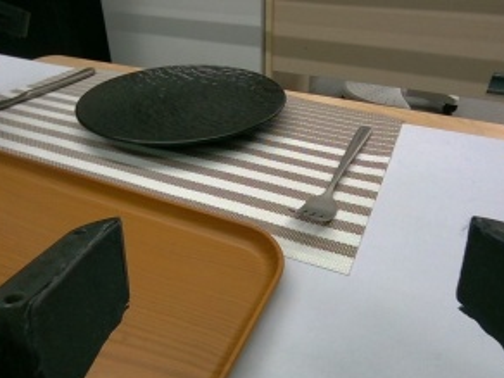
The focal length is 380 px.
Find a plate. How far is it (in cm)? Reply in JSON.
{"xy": [168, 106], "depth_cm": 39.4}
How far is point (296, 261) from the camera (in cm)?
22.8
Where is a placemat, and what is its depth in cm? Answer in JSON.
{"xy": [249, 176], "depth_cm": 30.3}
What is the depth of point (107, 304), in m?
0.083
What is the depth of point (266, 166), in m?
0.316
